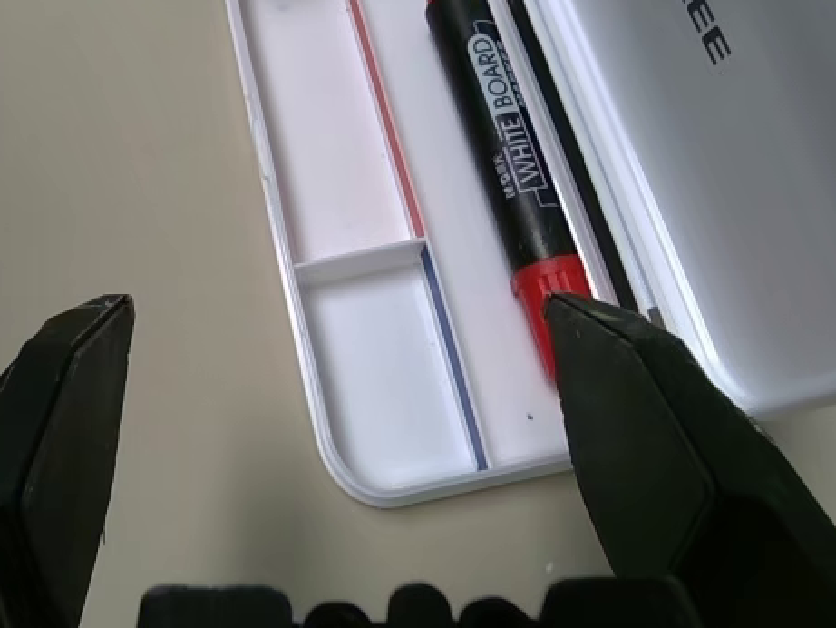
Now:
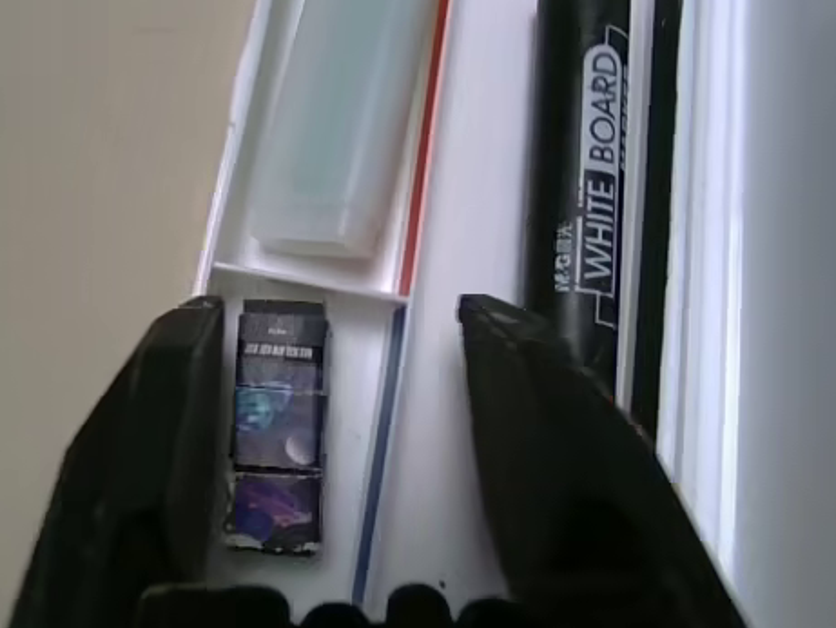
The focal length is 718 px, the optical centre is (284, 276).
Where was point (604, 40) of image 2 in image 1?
[476, 31]
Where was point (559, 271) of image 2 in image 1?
[505, 185]
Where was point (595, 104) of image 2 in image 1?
[486, 73]
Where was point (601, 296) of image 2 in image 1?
[537, 190]
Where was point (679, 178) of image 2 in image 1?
[563, 95]
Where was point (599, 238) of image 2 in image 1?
[521, 154]
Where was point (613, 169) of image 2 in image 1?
[515, 108]
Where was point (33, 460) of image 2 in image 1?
[225, 443]
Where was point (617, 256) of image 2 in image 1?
[540, 161]
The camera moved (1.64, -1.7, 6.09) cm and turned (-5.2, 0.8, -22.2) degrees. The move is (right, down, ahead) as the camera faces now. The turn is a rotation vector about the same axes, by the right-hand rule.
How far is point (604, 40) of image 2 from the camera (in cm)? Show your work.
Match in image 1: (476, 31)
Lens distortion: small
Corrected for the turn = (476, 31) rotated by (5.2, -0.8, 22.2) degrees = (564, 51)
Shift in x = 564 − 604 = -40 px
Pixels from centre = 564 − 284 = 280 px
Depth = (focal length × move right − pixels from centre × move ahead) / shift = (718 × 1.64 − 280 × 6.09) / (-40) = (1177.52 − 1705.2) / (-40) = -527.68 / (-40) = 13.2 cm
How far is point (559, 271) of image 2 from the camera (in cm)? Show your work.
Match in image 1: (505, 185)
Lens distortion: small
Corrected for the turn = (505, 185) rotated by (5.2, -0.8, 22.2) degrees = (527, 210)
Shift in y = 210 − 271 = -61 px
Pixels from centre = 210 − 276 = -66 px
Depth = (focal length × move down − pixels from centre × move ahead) / shift = (718 × (-1.7) − (-66) × 6.09) / (-61) = (-1220.6 − (-401.94)) / (-61) = -818.66 / (-61) = 13.4 cm
